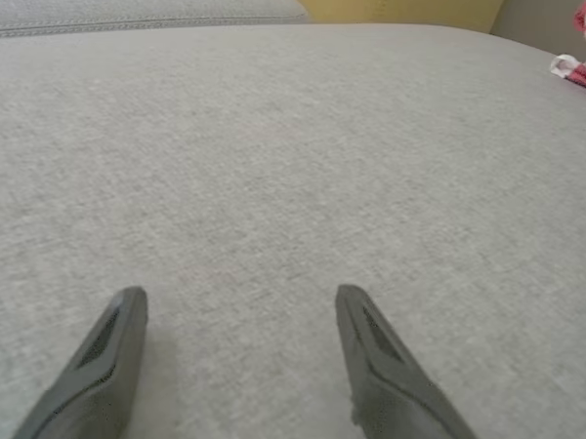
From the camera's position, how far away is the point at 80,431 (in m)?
0.066

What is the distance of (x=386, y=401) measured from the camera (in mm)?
79

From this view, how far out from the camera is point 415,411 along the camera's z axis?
75 mm

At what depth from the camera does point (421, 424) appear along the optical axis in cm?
7.3

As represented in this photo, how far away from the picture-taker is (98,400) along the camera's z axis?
0.071m

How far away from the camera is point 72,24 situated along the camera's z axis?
400 mm

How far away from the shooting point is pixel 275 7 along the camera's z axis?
565mm
